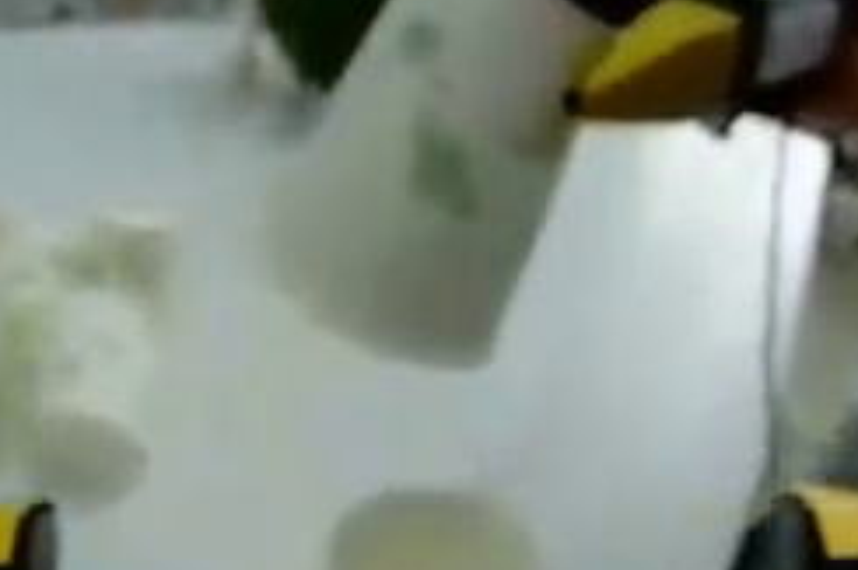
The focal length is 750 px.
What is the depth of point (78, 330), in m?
0.33
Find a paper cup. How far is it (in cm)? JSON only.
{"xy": [411, 201], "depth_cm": 15.6}
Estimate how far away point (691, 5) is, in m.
0.18
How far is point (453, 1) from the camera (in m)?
0.15
